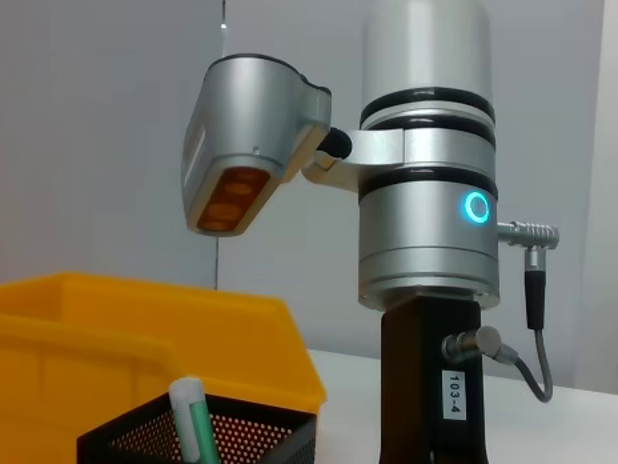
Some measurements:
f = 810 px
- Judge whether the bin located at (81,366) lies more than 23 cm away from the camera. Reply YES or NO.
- YES
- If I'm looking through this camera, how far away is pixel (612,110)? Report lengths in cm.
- From where the picture was taken, pixel (612,110) is about 249.0 cm away.
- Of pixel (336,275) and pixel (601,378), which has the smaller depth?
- Between pixel (336,275) and pixel (601,378), the one that comes first in depth is pixel (336,275).
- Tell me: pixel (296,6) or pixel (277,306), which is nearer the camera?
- Measured from the camera, the closer of pixel (296,6) and pixel (277,306) is pixel (277,306).
